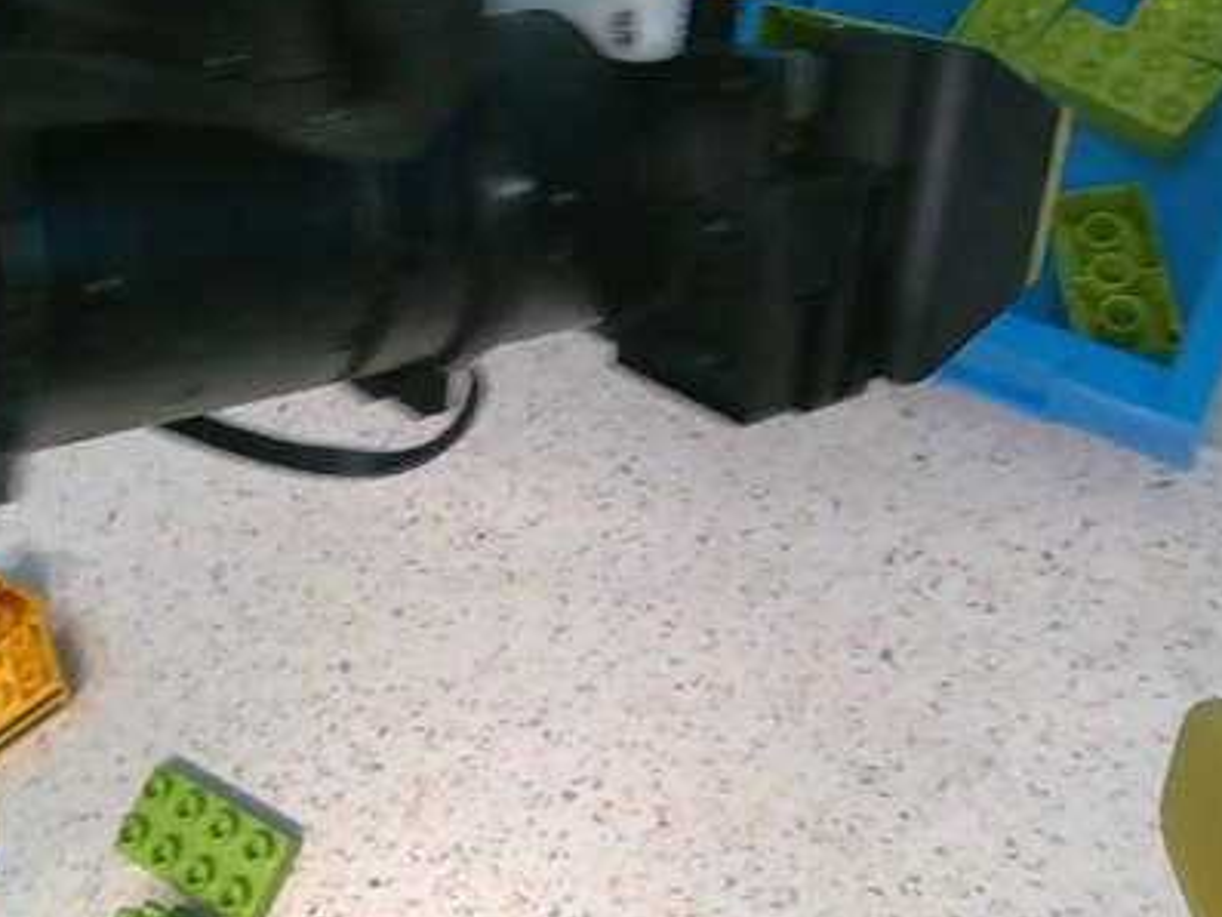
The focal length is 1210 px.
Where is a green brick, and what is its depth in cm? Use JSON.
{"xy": [195, 841], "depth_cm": 40.9}
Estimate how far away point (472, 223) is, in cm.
17.5
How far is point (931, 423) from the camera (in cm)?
41.0
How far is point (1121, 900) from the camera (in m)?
0.324
